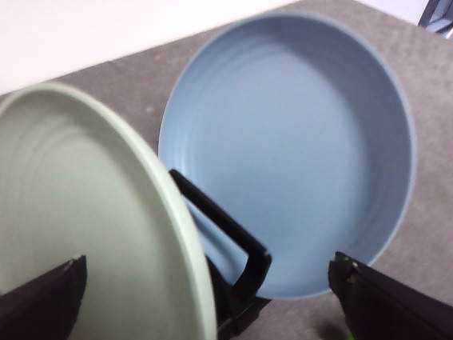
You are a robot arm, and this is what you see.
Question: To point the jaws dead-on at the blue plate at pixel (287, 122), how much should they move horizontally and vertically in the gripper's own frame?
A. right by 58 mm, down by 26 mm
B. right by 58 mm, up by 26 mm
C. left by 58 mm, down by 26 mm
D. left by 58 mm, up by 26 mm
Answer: B

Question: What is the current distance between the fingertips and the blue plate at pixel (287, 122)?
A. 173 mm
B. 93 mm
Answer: A

